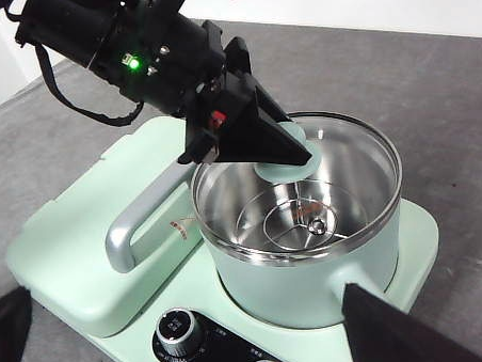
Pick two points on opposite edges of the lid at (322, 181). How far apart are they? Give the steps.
Actual span ≈ 15.5 cm
Edge pixels: (213, 243), (390, 144)
Apparent span = sqrt((390 - 213)^2 + (243 - 144)^2) = 203 px
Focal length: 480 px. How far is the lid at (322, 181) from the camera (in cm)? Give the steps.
Distance = focal length * actual span / apparent span = 480 * 15.5 / 203 = 36.7 cm
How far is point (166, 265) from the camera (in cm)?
43.4
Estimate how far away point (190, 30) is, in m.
0.29
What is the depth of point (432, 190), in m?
0.50
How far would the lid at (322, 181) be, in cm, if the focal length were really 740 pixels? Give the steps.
Distance = focal length * actual span / apparent span = 740 * 15.5 / 203 = 56.5 cm
